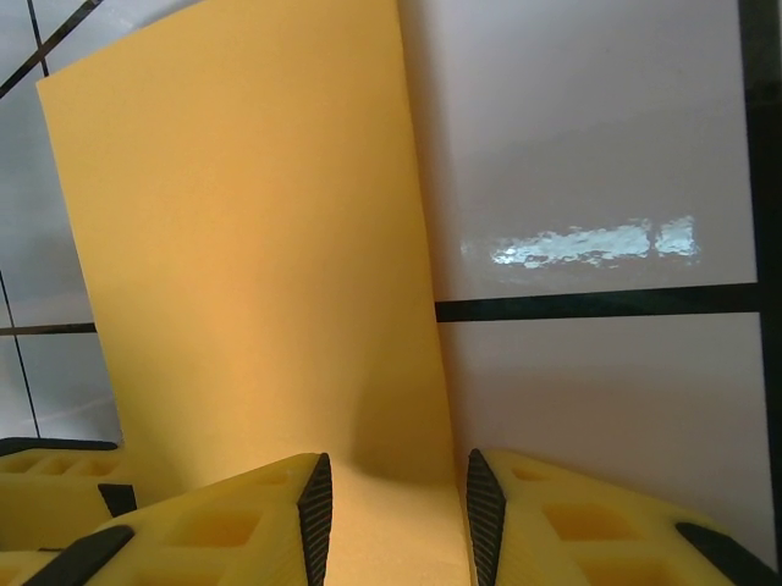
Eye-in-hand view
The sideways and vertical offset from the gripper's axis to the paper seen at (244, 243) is 34 mm left and 37 mm up.
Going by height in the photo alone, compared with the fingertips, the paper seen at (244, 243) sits higher.
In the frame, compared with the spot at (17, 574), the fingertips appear higher.
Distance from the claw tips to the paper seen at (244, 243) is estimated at 58 mm.
